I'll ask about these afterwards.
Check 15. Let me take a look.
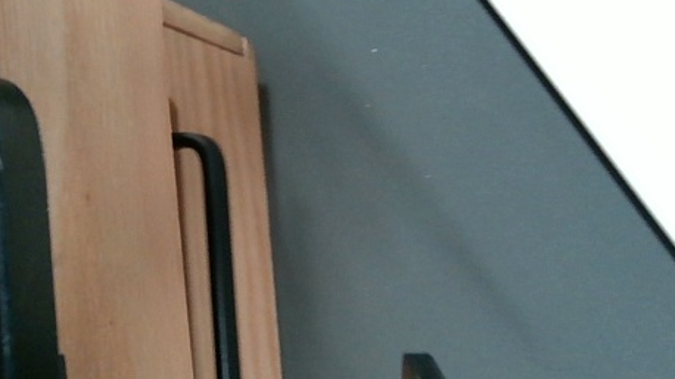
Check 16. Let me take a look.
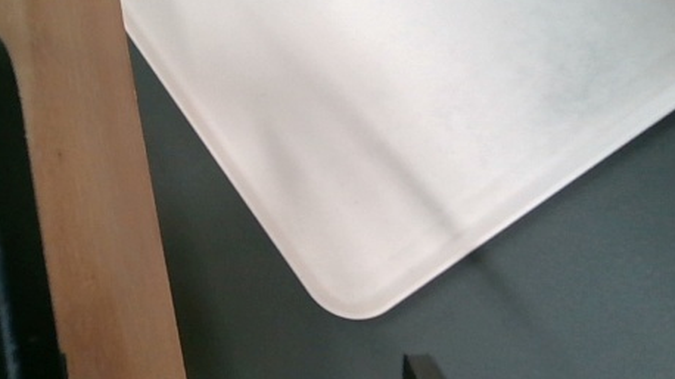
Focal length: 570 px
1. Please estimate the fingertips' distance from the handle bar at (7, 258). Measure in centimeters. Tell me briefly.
6.8 centimetres from the fingertips.
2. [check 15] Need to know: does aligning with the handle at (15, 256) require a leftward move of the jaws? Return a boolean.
True
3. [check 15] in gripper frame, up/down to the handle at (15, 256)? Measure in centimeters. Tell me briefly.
About 4.0 centimetres up.
